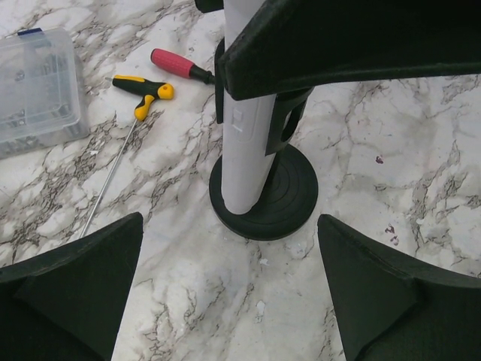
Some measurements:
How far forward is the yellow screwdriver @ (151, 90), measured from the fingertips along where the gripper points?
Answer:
That'd be 22.7 cm.
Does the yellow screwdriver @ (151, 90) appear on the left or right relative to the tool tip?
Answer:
Should be left.
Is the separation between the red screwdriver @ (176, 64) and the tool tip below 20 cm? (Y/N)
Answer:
N
